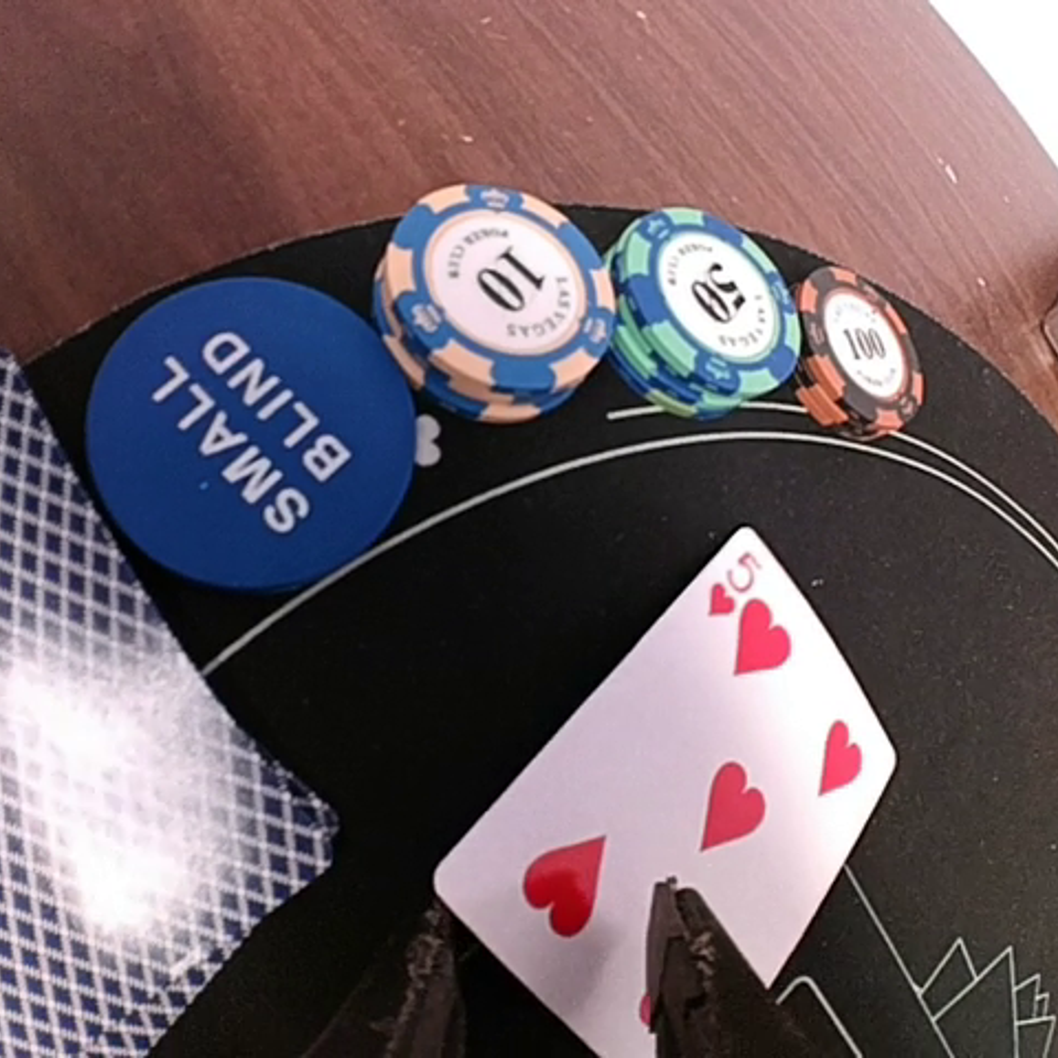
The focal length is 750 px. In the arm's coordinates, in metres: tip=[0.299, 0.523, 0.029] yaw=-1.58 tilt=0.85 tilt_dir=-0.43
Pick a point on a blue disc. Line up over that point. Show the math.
Blue disc: pixel (250, 419)
Going straight down, the gripper lands at: (537, 915)
Gap right in the picture ~ -0.046 m
Gap up in the picture ~ 0.068 m
Picture right, in the arm's axes = (cos(yaw), sin(yaw)) = (cos(-1.58), sin(-1.58)) = (-0.009, -1.000)
Picture up, in the arm's axes = (-sin(yaw), cos(yaw)) = (1.000, -0.009)
Move = gap right * picture right + gap up * picture up = -0.046 * (-0.009, -1.000) + 0.068 * (1.000, -0.009) = (0.068, 0.045) m
Target = tip + move = (0.299, 0.523) + (0.068, 0.045) = (0.367, 0.568) m
Distance to move = sqrt(0.068**2 + 0.045**2) = 0.082 m
Already lined up (within 0.02 m)? 0.082 >= 0.02, so no
